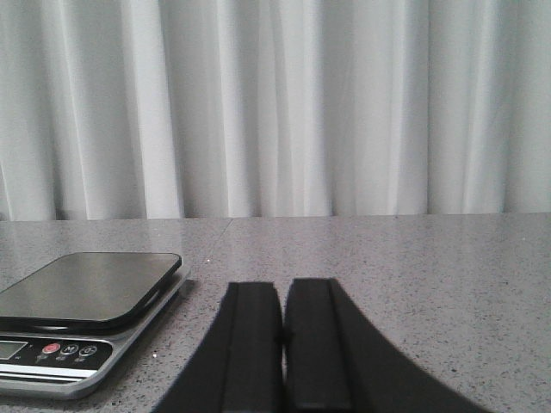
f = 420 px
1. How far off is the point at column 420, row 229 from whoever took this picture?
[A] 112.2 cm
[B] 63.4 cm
[B] 63.4 cm
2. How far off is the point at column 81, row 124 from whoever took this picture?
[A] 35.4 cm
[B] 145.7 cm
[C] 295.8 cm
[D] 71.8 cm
[D] 71.8 cm
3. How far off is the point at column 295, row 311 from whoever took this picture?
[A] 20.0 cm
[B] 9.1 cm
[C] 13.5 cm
[B] 9.1 cm
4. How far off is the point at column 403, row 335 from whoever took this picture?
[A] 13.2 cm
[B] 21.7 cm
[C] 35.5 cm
[C] 35.5 cm
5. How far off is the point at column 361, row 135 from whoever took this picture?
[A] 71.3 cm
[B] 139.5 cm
[A] 71.3 cm
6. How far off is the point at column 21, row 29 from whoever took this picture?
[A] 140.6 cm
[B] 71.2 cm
[B] 71.2 cm
